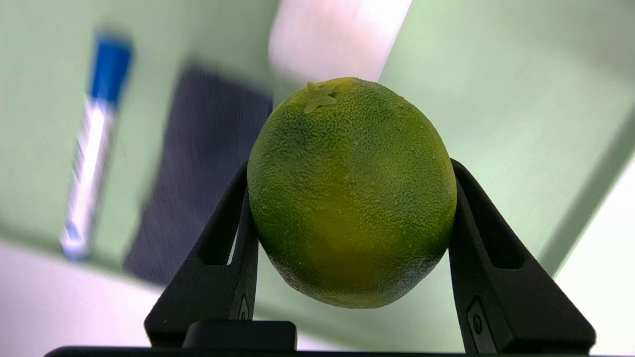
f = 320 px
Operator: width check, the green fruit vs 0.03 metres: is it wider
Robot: Yep.
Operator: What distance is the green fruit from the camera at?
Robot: Approx. 0.082 metres.
